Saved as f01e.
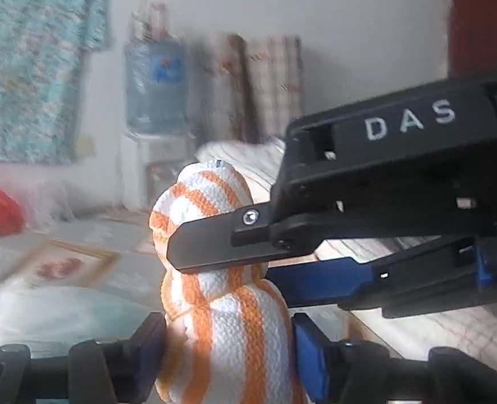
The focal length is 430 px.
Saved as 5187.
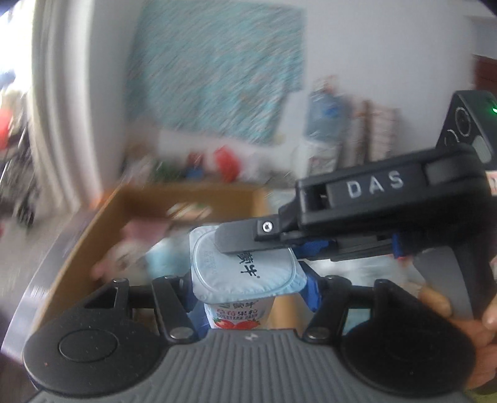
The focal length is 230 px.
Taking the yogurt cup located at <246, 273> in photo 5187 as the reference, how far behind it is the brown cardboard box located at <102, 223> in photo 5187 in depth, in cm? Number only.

23.1

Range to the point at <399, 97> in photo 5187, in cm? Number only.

161.2

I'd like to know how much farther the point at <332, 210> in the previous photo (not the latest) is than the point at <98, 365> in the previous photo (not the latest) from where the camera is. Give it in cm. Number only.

2.7

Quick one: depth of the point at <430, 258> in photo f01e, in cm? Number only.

15.4

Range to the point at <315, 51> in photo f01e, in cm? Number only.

214.4

